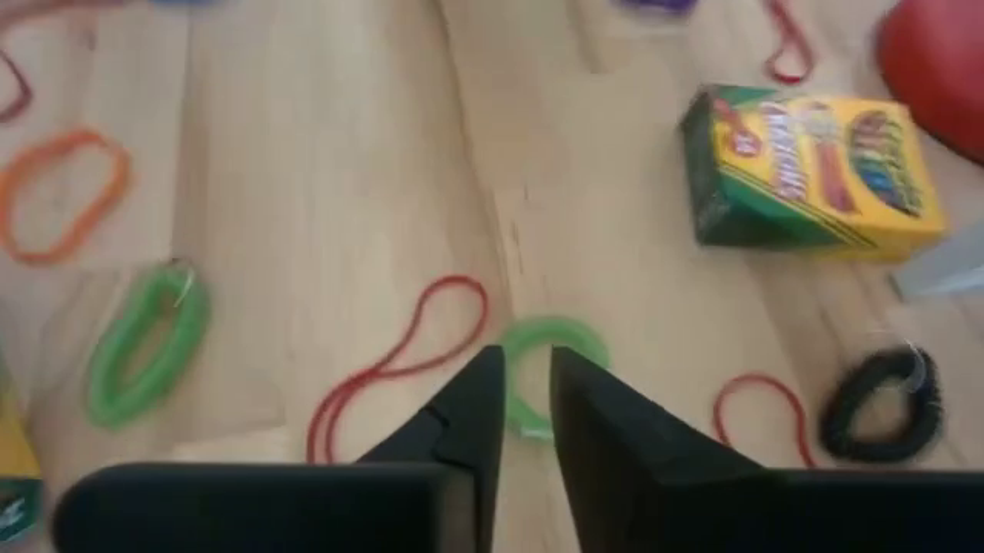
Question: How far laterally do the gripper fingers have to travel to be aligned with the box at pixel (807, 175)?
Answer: 12.6 centimetres right

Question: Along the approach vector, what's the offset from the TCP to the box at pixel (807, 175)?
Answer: 11.9 centimetres

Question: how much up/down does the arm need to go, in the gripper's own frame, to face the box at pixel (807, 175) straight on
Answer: 2.2 centimetres up

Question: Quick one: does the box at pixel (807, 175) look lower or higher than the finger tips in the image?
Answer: higher

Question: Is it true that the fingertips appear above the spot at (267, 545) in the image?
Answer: yes

